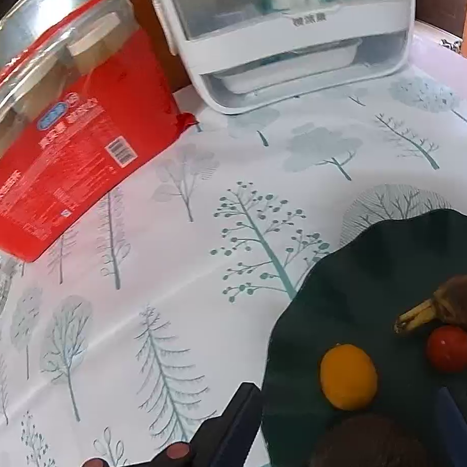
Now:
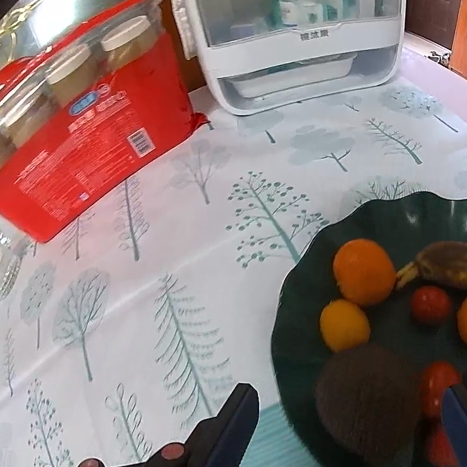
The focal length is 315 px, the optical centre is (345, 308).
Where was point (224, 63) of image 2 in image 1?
[206, 57]
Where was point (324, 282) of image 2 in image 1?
[323, 322]
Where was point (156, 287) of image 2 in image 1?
[138, 321]
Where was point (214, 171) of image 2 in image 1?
[199, 182]
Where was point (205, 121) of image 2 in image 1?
[193, 122]
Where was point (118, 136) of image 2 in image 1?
[95, 147]
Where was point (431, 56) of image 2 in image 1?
[442, 43]
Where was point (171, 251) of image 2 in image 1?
[152, 280]
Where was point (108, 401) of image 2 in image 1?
[97, 445]
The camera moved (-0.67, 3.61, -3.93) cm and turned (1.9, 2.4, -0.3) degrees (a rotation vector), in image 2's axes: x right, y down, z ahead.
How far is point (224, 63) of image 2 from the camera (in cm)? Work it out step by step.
Match in image 1: (206, 57)
Lens distortion: too large to triangulate
Depth by eye ~ 24.4 cm
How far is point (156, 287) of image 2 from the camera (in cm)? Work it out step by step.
Match in image 1: (138, 321)
Lens distortion: too large to triangulate
Depth by eye ~ 24.6 cm
